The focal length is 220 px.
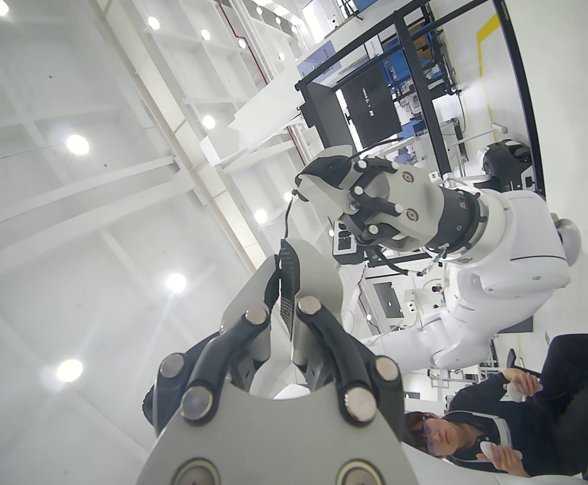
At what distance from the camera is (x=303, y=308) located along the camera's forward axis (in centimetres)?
8.4

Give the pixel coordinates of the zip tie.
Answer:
(287, 217)

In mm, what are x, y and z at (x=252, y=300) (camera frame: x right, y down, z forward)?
(-14, 26, 95)

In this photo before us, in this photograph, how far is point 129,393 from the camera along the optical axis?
230.1 centimetres

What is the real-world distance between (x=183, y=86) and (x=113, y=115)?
3.485 ft

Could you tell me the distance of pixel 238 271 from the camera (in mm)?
3411

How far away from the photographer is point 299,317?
0.270 ft

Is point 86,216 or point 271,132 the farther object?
point 271,132

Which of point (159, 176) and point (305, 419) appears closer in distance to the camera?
point (305, 419)

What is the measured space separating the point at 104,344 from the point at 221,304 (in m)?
1.332

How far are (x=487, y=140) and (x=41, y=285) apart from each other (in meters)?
4.781

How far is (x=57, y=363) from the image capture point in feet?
6.462

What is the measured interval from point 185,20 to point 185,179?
8.481 feet

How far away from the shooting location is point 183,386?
6.4 centimetres

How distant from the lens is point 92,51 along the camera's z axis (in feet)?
8.268

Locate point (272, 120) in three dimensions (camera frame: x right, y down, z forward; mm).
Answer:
(-185, -1589, 2906)

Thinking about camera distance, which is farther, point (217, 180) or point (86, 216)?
point (217, 180)

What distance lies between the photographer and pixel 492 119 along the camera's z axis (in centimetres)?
198.6
